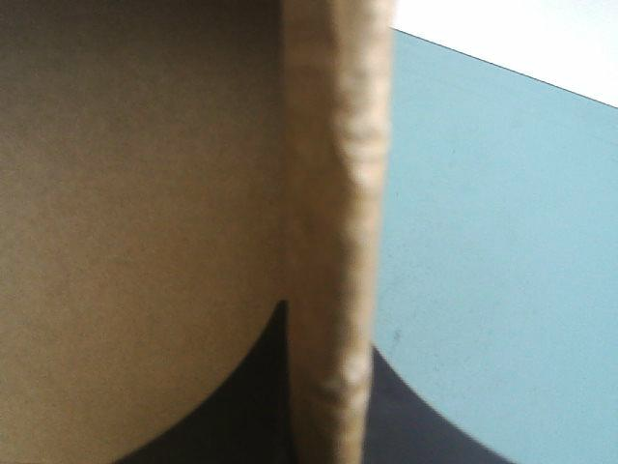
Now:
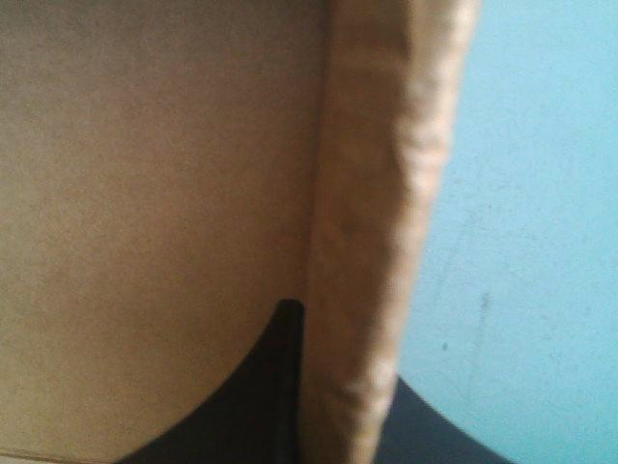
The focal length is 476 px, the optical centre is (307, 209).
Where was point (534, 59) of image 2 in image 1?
[436, 192]
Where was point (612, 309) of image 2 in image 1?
[474, 353]
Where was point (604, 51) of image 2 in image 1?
[481, 196]
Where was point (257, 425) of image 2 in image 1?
on the gripper
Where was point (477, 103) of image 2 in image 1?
[397, 210]
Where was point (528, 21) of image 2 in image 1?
[434, 172]
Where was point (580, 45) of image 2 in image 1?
[466, 190]
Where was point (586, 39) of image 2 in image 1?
[470, 187]
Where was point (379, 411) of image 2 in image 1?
on the gripper
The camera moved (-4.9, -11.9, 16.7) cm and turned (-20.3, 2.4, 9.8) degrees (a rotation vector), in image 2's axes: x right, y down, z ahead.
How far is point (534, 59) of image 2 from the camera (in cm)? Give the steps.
In image 1: (436, 192)
Lens distortion: small
Without the rotation = (436, 192) rotated by (20.3, -2.4, -9.8) degrees = (405, -7)
Parallax in x = 405 - 534 = -129 px
Pixels from centre = 405 - 307 = 98 px
Depth = (focal length · move right - pixels from centre · move ahead) / parallax = (476 · (-4.9) - 98 · 16.7) / (-129) = (-2332.4 - 1636.6) / (-129) = -3969 / (-129) = 30.8 cm
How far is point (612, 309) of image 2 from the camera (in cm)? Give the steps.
In image 1: (474, 353)
Lens distortion: small
Without the rotation = (474, 353) rotated by (20.3, -2.4, -9.8) degrees = (454, 153)
Parallax in x = 454 - 612 = -158 px
Pixels from centre = 454 - 307 = 147 px
Depth = (focal length · move right - pixels from centre · move ahead) / parallax = (476 · (-4.9) - 147 · 16.7) / (-158) = (-2332.4 - 2454.9) / (-158) = -4787.3 / (-158) = 30.3 cm
